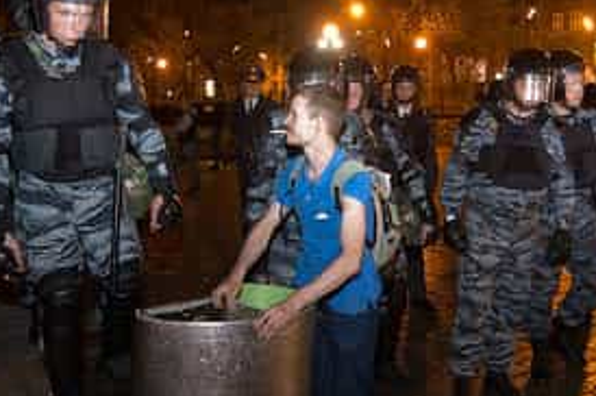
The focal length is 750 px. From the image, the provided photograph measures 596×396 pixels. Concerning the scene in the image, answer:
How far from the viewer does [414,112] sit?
7846 mm

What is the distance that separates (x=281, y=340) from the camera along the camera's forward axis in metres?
3.03

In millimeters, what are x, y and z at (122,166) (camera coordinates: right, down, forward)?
(-1032, -184, 4351)

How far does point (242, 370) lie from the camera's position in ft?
9.69

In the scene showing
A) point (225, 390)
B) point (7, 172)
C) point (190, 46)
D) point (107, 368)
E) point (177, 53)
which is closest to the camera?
point (225, 390)

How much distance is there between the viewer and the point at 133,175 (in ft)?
15.0

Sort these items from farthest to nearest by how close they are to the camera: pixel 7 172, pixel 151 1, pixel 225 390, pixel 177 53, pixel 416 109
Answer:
pixel 177 53 > pixel 151 1 > pixel 416 109 > pixel 7 172 > pixel 225 390

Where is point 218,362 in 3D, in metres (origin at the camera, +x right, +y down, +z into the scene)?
(-0.32, 0.65, 2.92)

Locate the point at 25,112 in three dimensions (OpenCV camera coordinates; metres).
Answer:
(-1.49, -0.47, 4.02)

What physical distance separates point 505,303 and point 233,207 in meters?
7.93

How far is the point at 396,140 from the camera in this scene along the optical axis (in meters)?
5.81

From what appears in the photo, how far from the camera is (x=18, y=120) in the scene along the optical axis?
4.03 metres

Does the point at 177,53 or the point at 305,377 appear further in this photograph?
the point at 177,53

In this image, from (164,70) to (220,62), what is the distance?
20.7ft

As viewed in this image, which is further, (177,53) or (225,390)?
(177,53)

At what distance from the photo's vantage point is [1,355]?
5.39 meters

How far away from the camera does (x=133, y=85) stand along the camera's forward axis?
4.46m

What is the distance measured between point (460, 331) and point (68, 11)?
320 centimetres

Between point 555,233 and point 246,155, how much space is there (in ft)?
11.0

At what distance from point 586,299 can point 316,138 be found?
3.87 meters

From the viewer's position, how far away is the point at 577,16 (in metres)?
71.1

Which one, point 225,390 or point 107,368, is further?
point 107,368

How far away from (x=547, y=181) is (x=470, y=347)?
122cm
